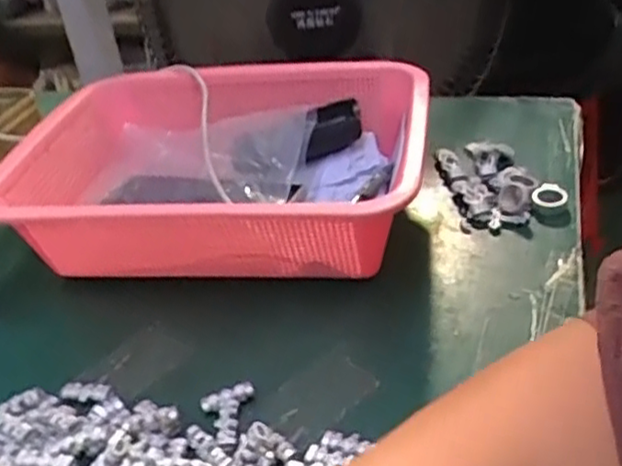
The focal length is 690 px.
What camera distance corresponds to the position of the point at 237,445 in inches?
14.32

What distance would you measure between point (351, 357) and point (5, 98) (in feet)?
1.57

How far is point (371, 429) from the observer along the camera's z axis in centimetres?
37.2

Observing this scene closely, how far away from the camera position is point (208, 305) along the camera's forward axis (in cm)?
47.3

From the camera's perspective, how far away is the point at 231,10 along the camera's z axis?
0.67m

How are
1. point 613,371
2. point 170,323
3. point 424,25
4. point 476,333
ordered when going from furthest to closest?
1. point 424,25
2. point 170,323
3. point 476,333
4. point 613,371

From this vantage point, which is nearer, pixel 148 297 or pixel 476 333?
pixel 476 333

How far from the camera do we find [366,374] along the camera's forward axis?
0.41 meters

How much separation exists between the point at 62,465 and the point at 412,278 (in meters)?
0.24

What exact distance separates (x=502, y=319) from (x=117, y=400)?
0.776 ft

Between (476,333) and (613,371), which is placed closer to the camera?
(613,371)

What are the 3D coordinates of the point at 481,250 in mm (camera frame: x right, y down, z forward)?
(119, 13, 480)

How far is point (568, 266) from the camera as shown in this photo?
0.46 meters

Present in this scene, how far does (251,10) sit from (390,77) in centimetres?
20.9

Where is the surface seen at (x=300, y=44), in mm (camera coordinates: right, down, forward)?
(-10, -181, 667)

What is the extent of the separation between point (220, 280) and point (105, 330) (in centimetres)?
8.3

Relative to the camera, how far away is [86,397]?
1.350 feet

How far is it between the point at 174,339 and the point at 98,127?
22.6cm

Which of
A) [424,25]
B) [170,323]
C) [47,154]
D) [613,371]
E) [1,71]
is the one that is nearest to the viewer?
[613,371]

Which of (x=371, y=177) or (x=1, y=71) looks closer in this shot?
(x=371, y=177)

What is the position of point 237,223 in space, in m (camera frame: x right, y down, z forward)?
(-0.045, -0.006, 0.431)

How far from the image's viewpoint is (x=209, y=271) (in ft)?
1.58

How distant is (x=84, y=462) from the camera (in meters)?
0.38
